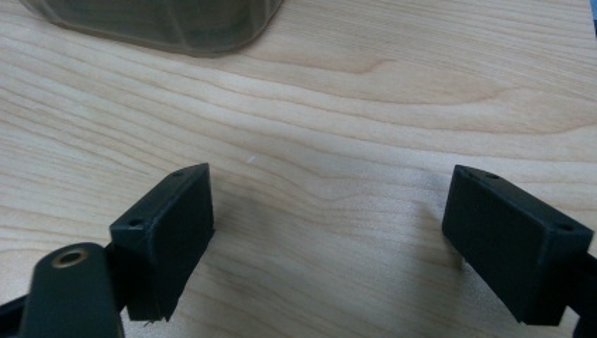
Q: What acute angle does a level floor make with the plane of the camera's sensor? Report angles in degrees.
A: roughly 28 degrees
